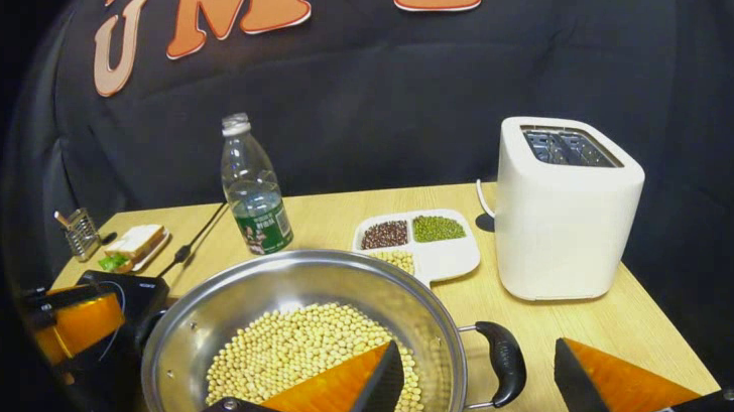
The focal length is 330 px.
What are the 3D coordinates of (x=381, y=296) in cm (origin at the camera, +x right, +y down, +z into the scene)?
(0.9, 8.7, 26.6)

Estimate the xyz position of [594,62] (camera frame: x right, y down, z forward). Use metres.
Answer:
(0.419, -0.334, 0.459)

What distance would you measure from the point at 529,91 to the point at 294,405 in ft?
2.114

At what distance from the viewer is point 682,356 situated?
154 mm

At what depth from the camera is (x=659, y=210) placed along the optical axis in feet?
1.714

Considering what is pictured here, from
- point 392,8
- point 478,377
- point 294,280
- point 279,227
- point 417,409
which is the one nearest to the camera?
point 417,409

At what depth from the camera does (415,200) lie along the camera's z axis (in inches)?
20.82

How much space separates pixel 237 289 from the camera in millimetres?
297

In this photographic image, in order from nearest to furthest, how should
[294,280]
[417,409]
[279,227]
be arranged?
1. [417,409]
2. [294,280]
3. [279,227]

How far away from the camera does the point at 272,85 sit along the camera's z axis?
1.913 feet

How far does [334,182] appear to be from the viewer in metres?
0.685

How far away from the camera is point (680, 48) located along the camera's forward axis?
36.2cm

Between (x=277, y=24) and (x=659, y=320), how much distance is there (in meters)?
0.770

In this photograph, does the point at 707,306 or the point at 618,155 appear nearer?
the point at 618,155

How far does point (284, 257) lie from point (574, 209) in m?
0.266

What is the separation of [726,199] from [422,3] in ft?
2.472

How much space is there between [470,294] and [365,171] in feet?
1.351

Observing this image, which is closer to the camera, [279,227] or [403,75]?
[279,227]

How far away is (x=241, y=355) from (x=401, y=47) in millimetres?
587

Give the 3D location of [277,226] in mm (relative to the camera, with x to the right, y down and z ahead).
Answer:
(-101, 24, 350)

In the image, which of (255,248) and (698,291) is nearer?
(255,248)

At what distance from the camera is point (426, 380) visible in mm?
201

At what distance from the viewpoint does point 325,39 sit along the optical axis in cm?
53.7
